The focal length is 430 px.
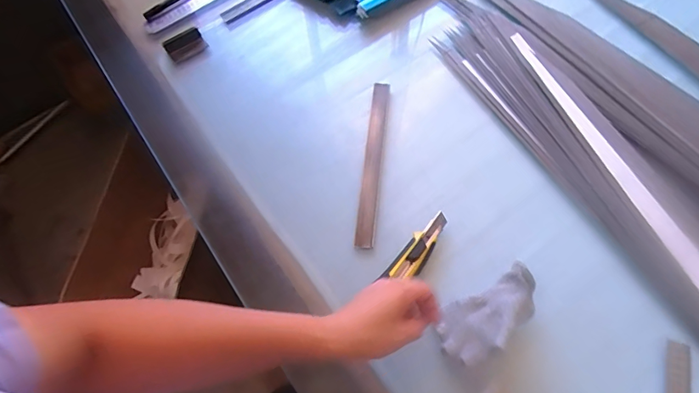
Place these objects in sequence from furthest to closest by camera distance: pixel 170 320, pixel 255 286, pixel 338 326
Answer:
pixel 255 286
pixel 338 326
pixel 170 320

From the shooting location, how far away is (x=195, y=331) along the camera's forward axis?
1.234 ft

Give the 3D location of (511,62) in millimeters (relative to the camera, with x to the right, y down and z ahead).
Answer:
(284, -234, 746)

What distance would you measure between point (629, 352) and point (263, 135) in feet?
2.11

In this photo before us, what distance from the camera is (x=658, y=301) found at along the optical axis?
1.816ft

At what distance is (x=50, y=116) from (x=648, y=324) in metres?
2.05

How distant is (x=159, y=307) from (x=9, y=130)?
185.3 centimetres

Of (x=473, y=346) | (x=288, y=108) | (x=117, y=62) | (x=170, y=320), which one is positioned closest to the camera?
(x=170, y=320)

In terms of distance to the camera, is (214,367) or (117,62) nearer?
(214,367)

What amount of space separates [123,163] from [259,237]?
27.49 inches

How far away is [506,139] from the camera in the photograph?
695 mm

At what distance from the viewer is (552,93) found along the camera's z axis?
72.0 centimetres

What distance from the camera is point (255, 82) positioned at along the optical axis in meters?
0.80

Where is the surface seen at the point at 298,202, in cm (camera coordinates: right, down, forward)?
(-8.6, 1.1, 71.3)

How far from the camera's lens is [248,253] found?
59.4 cm

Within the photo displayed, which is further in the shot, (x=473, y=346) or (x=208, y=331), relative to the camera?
(x=473, y=346)

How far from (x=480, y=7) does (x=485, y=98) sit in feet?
0.60

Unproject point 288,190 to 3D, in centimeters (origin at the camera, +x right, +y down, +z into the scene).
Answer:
(-10.6, -1.0, 73.4)

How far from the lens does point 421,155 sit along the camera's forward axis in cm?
67.6

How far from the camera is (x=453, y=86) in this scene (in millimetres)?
733

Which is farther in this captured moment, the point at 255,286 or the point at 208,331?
the point at 255,286

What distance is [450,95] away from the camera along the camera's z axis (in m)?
0.72

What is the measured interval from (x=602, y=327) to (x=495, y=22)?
535mm
